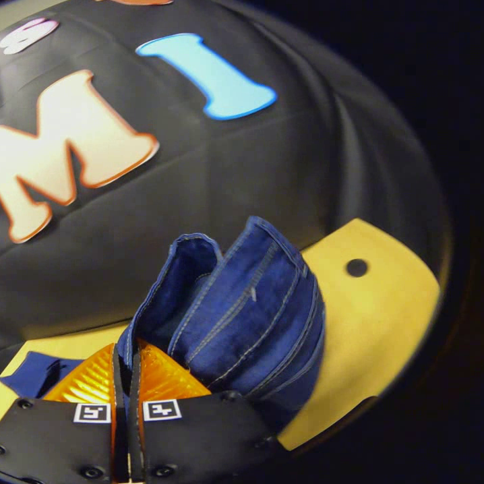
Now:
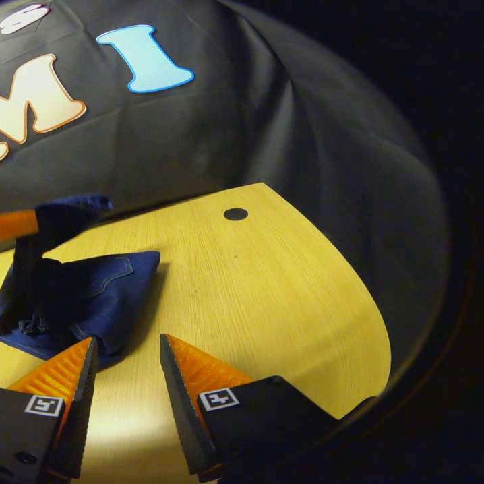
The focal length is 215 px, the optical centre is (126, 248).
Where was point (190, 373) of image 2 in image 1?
on the gripper
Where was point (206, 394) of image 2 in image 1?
on the gripper
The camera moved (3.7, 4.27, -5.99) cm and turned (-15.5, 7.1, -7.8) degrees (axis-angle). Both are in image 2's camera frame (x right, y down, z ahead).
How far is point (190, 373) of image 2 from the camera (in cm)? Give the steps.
In image 1: it moves with the camera, so can't triangulate
Depth by eye ≈ 9.1 cm
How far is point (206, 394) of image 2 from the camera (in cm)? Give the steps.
In image 1: it moves with the camera, so can't triangulate
Depth by eye ≈ 6.5 cm
